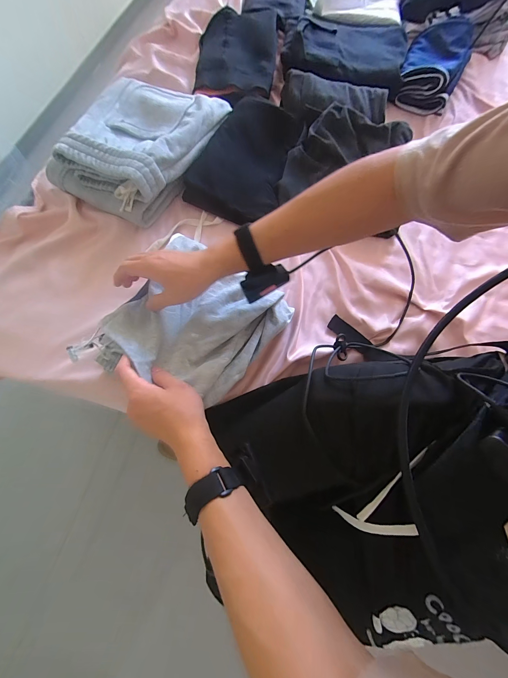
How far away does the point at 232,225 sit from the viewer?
1.816 ft

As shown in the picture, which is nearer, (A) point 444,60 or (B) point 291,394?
(B) point 291,394

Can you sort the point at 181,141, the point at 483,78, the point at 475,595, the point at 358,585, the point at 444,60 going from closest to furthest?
the point at 475,595 < the point at 358,585 < the point at 181,141 < the point at 444,60 < the point at 483,78

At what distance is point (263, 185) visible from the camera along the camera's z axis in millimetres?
558

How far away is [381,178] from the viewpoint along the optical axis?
0.276 meters

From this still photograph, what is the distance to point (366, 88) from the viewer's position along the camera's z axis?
631 mm

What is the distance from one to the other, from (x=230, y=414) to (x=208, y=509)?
0.185 meters

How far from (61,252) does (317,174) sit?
0.534 metres

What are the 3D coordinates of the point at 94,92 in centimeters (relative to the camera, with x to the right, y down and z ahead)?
(-93.0, -143.4, 155.4)

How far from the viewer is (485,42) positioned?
793 mm

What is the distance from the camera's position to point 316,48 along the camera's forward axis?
666mm

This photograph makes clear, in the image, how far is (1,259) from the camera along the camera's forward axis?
51.6 cm

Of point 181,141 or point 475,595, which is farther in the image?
point 181,141

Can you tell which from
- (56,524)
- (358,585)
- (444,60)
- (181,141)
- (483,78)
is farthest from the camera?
(56,524)

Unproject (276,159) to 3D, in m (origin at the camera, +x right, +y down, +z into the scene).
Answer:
(0.048, -0.387, 0.577)

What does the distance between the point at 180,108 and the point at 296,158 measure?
10.55 inches

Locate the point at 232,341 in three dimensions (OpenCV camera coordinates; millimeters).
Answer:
(-34, 5, 416)

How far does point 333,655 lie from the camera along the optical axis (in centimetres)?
18.1

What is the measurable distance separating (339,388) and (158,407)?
237mm

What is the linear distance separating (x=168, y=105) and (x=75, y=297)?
452mm

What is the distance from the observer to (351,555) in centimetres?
35.9

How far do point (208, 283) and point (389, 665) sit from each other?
38.2 cm
